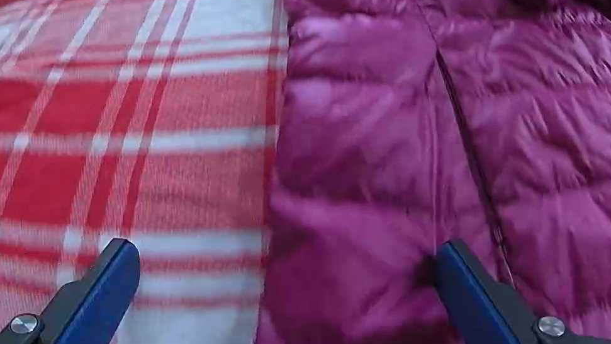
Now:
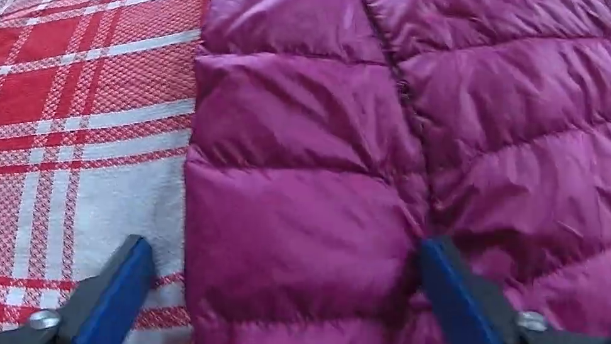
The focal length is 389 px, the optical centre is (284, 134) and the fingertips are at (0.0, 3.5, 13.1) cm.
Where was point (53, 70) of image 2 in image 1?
[80, 159]
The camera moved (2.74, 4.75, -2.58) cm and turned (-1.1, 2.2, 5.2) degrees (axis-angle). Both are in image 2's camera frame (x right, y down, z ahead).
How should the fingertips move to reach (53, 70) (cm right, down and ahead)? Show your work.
Match in image 1: (80, 159)
Lens distortion: too large to triangulate
Estimated depth ~ 17.2 cm
Right of the camera ~ -11.9 cm
Down from the camera ~ -3.3 cm
Offset = (right, down, depth) - fingertips = (-11.9, -3.3, 17.2) - (0.0, 3.5, 13.1) = (-11.9, -6.8, 4.1) cm
Between the fingers? no
